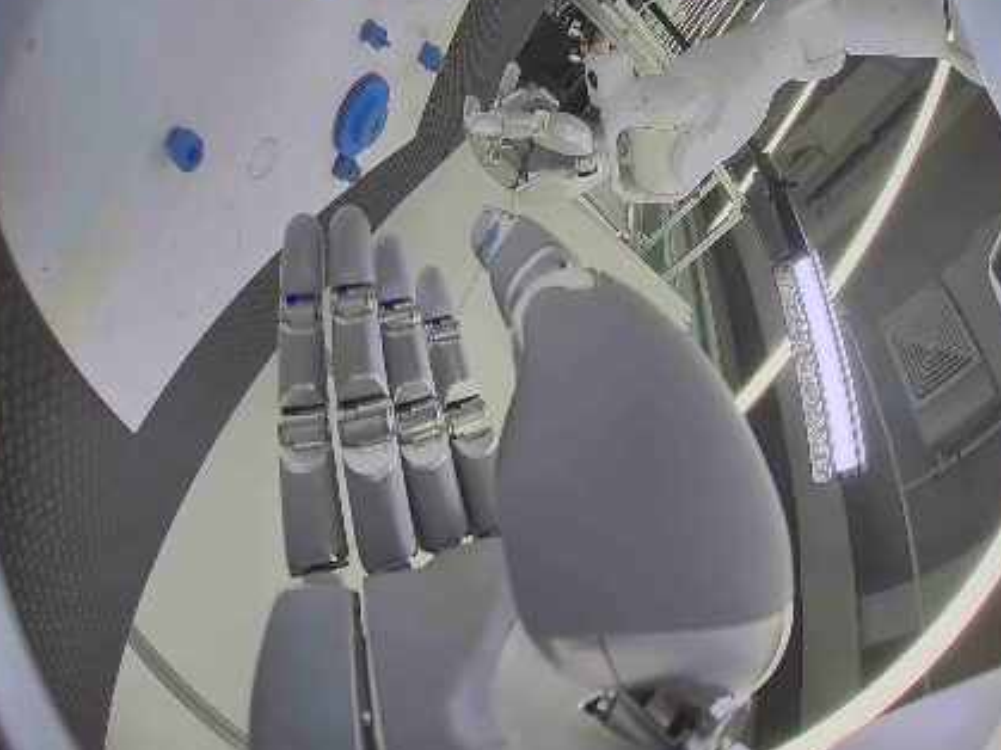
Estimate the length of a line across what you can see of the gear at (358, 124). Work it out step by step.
True size ≈ 6.1 cm
Edges: (342, 156), (381, 79)
Size in the image = sqrt((381 - 342)^2 + (156 - 79)^2) = 86 px
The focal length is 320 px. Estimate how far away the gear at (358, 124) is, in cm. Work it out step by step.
Depth = focal length * true size / size in the image = 320 * 6.1 / 86 = 22.7 cm
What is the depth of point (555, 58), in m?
1.641
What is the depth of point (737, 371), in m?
2.241
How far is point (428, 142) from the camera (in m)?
0.475
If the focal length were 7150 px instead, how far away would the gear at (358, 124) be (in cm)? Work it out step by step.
Depth = focal length * true size / size in the image = 7150 * 6.1 / 86 = 507.2 cm
